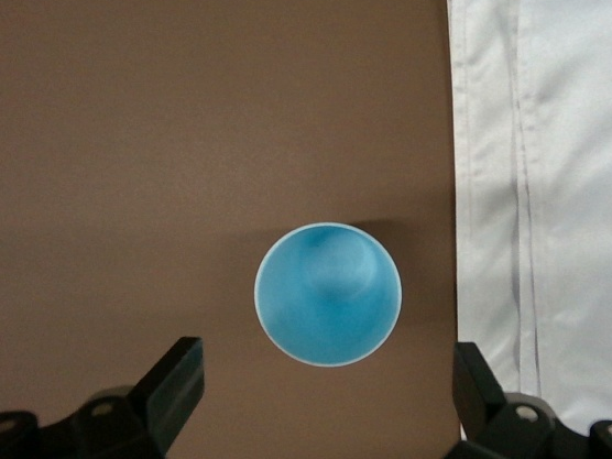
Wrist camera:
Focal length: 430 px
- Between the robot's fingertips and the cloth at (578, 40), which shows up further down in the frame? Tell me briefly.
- The robot's fingertips are further down in the frame.
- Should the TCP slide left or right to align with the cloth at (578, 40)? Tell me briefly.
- Looks like right.
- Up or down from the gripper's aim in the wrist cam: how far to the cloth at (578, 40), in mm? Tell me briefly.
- Move 160 mm up.
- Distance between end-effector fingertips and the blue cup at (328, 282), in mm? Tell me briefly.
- Approximately 140 mm.
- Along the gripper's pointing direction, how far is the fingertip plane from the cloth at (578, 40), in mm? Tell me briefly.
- Around 140 mm to go.
